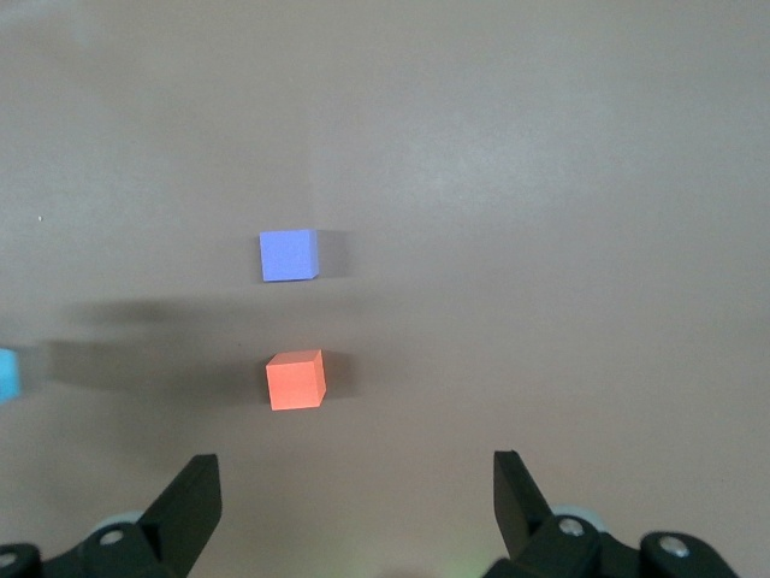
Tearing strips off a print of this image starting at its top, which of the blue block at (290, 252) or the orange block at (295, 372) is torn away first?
The blue block
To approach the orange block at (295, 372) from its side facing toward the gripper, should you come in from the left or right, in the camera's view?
Right
